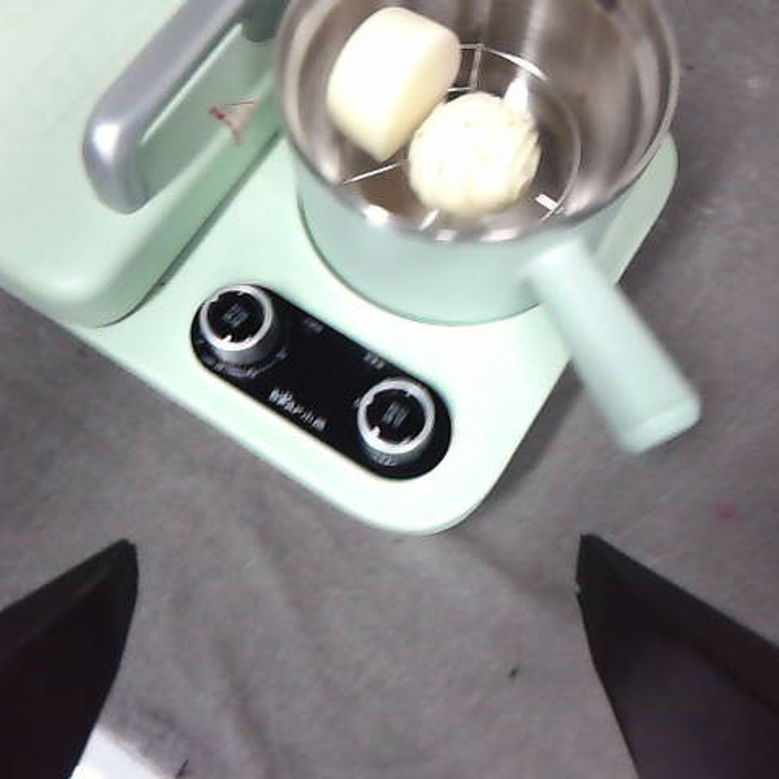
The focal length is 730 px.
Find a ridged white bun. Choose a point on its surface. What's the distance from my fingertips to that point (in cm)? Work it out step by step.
Where the fingertips would meet: pixel (362, 563), depth ≈ 12.3 cm
Ridged white bun: pixel (474, 154), depth ≈ 29.4 cm
Forward = object depth - fingertip depth = 29.4 - 12.3 = 17.1 cm
Right of the fingertips ≈ 4.6 cm
Down from the fingertips ≈ -12.3 cm
Distance = sqrt(forward^2 + right^2 + down^2) = sqrt(17.1^2 + 4.6^2 + (-12.3)^2) = 21.6 cm
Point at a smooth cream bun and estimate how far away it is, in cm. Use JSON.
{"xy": [391, 80], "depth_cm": 29.9}
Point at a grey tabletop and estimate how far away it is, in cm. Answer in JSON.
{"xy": [312, 649], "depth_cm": 35.2}
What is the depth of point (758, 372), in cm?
38.7
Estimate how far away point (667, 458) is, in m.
0.38
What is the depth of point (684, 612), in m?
0.09
